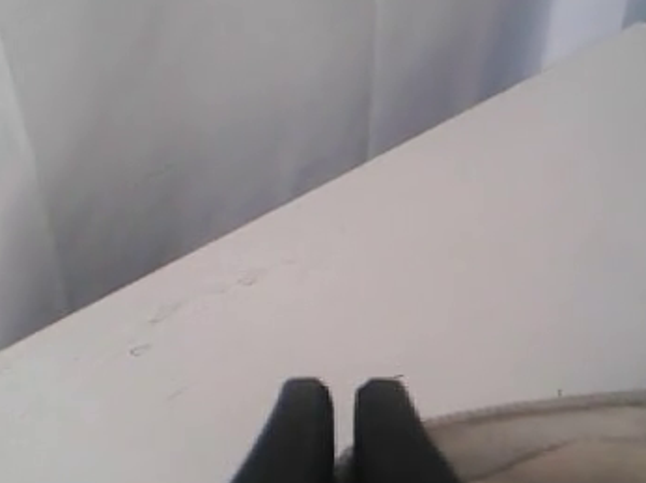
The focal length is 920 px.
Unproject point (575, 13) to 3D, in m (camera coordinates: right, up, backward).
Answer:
(0.198, 0.179, -0.714)

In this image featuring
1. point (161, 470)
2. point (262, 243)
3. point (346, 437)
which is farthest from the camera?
point (262, 243)

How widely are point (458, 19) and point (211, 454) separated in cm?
38.4

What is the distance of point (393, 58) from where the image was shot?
24.02 inches

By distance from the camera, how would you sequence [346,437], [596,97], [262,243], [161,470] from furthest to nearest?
[596,97], [262,243], [161,470], [346,437]

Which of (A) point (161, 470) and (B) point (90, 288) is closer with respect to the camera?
(A) point (161, 470)

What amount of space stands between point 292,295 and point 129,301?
8.0 centimetres

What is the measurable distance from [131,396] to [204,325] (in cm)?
5.2

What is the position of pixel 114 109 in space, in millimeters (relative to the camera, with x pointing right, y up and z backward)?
(-105, 67, -464)

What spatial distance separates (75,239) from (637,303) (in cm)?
29.2

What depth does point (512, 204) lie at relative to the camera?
52.9cm

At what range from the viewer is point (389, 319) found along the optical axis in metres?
0.449

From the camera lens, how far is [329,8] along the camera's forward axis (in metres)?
0.540

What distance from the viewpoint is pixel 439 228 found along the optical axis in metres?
0.508

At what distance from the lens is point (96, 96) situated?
45.1 cm

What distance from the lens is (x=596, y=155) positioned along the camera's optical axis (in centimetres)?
57.3

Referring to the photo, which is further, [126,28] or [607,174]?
[607,174]

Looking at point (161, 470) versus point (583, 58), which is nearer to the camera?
point (161, 470)

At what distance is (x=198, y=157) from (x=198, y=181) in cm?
1.7

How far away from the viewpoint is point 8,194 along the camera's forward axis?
0.445 meters

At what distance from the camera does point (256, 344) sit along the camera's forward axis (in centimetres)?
43.3

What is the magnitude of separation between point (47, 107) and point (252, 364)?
0.512 ft

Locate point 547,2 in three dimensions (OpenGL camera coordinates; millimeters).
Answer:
(177, 188, -716)
